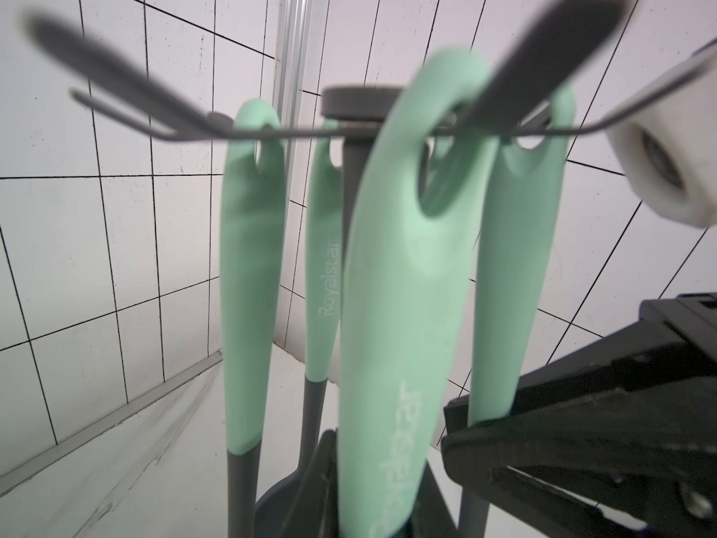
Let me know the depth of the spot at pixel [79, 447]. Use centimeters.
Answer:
36.1
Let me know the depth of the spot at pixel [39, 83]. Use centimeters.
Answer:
27.2
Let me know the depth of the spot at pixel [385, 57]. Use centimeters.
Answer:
40.1
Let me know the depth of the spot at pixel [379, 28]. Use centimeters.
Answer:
39.6
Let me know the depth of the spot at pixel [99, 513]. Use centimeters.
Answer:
31.3
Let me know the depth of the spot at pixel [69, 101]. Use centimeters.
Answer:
29.3
